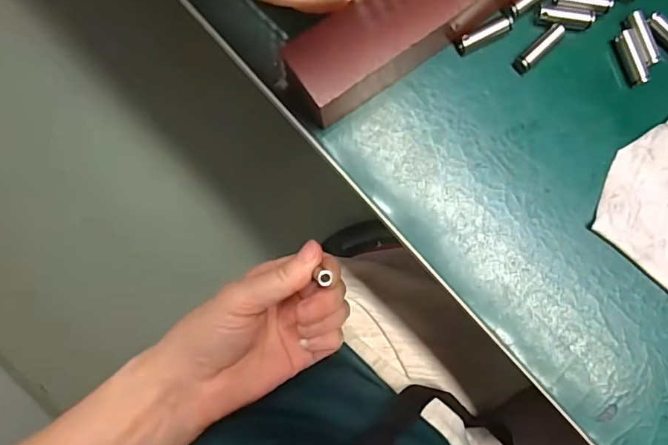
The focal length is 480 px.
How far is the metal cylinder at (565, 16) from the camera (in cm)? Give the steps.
Endpoints: (537, 14), (594, 21)
Physical size ≈ 2.6 cm
Apparent size = √((594 − 537)² + (21 − 14)²) = 57 px
Distance = focal length × physical size / apparent size = 480 × 2.6 / 57 = 21.9 cm
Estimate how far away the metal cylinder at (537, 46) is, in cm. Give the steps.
Endpoints: (515, 71), (564, 26)
Physical size ≈ 2.9 cm
Apparent size = √((564 − 515)² + (71 − 26)²) = 67 px
Distance = focal length × physical size / apparent size = 480 × 2.9 / 67 = 20.8 cm
